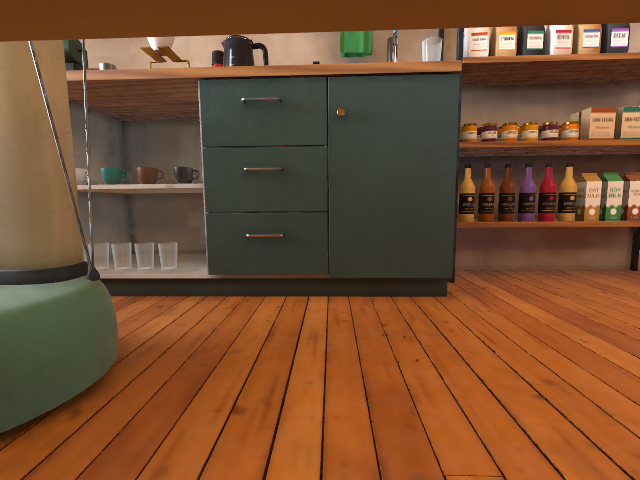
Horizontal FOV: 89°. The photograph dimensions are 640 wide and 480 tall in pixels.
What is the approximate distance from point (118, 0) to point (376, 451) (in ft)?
2.021

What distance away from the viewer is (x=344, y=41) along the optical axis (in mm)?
1683

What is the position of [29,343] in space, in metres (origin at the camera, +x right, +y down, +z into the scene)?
(-0.515, 0.183, 0.574)

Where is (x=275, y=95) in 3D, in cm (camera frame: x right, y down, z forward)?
(-17.1, -55.7, 124.9)

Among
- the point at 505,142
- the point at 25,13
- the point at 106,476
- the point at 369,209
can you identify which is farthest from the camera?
the point at 505,142

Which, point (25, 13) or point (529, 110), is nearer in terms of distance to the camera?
point (25, 13)

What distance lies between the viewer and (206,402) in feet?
2.147

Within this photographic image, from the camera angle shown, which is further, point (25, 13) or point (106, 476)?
point (106, 476)

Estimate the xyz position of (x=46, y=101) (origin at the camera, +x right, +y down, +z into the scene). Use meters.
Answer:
(-0.563, -0.285, 0.667)

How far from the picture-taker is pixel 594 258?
186.5 cm

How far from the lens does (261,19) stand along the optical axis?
0.090 m

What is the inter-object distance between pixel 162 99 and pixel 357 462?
160.3cm

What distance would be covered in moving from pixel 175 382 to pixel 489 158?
1.856 meters

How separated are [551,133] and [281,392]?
5.446 ft

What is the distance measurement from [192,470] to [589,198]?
1.905m

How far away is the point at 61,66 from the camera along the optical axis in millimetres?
768

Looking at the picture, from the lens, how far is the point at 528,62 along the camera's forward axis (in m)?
1.488

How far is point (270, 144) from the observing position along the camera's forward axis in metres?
1.270

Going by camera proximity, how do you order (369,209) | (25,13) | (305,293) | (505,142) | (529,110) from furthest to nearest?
(529,110)
(505,142)
(305,293)
(369,209)
(25,13)

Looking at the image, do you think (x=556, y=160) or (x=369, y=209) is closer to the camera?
(x=369, y=209)

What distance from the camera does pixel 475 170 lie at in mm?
1835

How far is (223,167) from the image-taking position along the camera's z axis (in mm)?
1287

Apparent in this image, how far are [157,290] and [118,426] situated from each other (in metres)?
0.907
